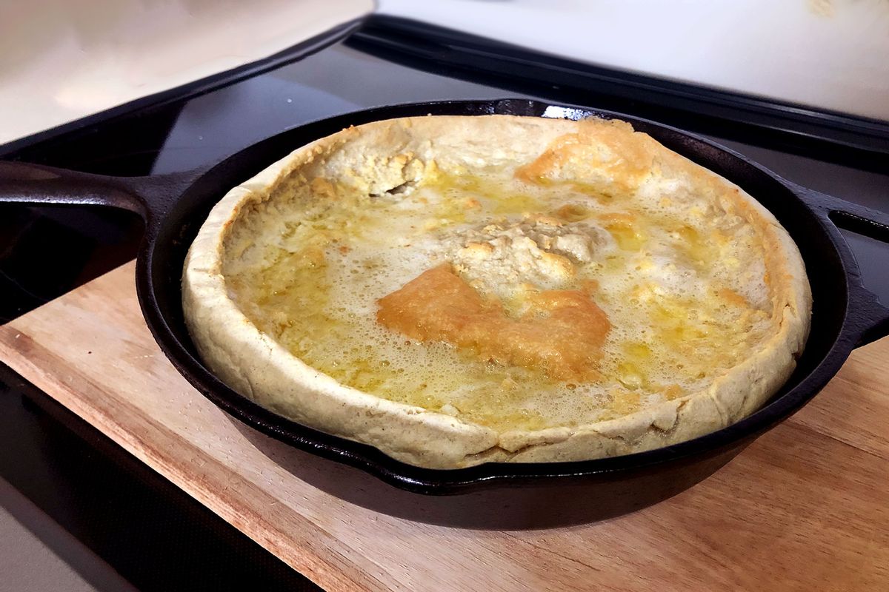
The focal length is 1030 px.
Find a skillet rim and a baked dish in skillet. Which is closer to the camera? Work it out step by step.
Skillet rim: at (488, 471), depth ≈ 35.9 cm
Baked dish in skillet: at (498, 293), depth ≈ 47.1 cm
Depths: 35.9 < 47.1
Answer: skillet rim
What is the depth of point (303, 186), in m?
0.539
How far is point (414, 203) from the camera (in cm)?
55.2
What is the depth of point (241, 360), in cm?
42.0
